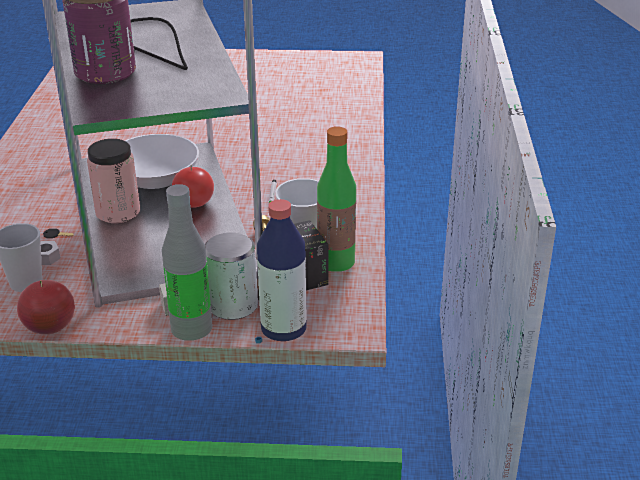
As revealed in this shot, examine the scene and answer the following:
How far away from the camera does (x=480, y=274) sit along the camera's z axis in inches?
69.62

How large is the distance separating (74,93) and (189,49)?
21.5 cm

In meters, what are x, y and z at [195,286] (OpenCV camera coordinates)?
(-0.171, 0.064, 1.298)

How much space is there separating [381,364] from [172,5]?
0.735 meters

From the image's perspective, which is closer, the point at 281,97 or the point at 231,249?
the point at 231,249

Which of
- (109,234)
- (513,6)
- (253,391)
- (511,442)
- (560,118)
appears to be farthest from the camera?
(513,6)

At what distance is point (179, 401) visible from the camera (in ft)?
7.799

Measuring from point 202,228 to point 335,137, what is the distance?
31.7cm

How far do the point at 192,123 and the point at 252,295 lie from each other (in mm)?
646

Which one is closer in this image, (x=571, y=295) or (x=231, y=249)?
(x=231, y=249)

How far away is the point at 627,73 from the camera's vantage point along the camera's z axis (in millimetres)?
4042

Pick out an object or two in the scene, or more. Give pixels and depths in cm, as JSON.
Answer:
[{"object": "jar", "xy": [113, 180], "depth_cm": 152.6}, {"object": "bowl", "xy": [161, 158], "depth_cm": 174.0}]

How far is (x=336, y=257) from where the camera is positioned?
147.0 centimetres

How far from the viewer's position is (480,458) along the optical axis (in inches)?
67.06

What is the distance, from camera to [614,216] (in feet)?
10.142

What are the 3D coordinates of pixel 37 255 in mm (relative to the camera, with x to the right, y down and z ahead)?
(-425, 23, 1424)

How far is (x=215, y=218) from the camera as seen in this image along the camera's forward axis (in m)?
1.589

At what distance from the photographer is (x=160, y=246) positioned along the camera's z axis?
151.9 cm
